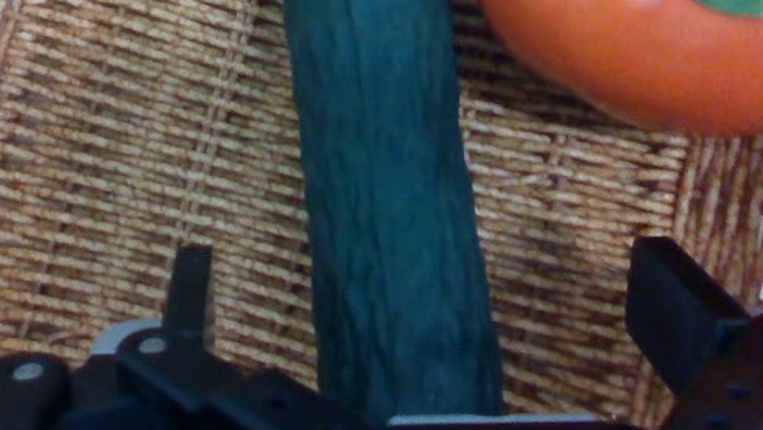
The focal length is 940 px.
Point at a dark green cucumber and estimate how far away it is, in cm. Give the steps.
Pixel: (382, 133)
Edge pixels: (298, 110), (459, 94)
Span in pixels = sqrt((459 - 298)^2 + (110 - 94)^2) = 162 px
Actual span ≈ 3.4 cm
Depth = focal length * actual span / span in pixels = 940 * 3.4 / 162 = 19.7 cm
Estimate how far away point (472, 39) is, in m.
0.23
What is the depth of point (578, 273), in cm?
22.0
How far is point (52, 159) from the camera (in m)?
0.25
